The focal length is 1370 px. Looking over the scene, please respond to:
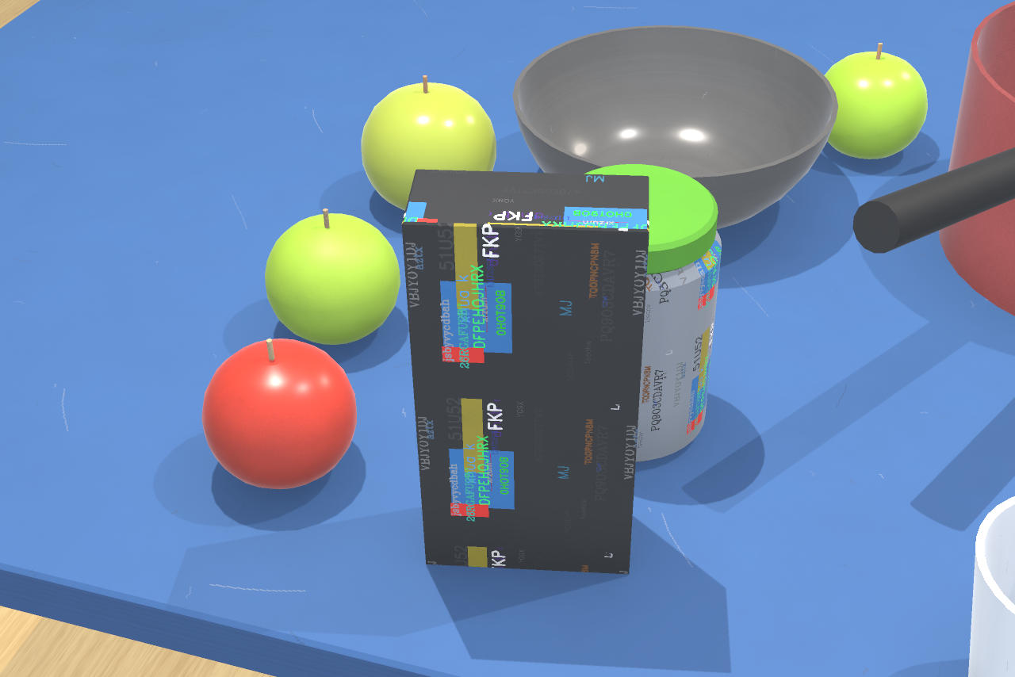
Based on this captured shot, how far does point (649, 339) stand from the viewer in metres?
0.594

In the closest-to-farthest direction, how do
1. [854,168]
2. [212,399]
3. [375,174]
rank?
[212,399]
[375,174]
[854,168]

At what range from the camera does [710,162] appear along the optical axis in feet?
2.799

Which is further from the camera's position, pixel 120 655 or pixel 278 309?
pixel 120 655

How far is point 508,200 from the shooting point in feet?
1.635

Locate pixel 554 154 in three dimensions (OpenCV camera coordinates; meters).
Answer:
(0.026, -0.100, 0.746)

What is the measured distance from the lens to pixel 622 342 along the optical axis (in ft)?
1.681

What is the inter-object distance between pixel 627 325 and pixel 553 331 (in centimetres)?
2.8

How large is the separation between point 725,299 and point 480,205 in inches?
11.18

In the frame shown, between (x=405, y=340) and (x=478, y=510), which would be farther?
(x=405, y=340)

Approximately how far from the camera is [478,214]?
1.611ft

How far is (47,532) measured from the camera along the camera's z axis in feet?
2.014

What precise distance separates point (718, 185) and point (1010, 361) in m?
0.174

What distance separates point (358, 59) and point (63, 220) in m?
0.263

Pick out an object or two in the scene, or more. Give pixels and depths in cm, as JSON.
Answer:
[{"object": "bowl", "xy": [679, 110], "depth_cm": 87.1}]

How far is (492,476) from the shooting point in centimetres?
56.0

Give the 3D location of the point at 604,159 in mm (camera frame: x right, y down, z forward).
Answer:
(60, -111, 854)

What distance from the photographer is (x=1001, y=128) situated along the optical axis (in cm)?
69.5
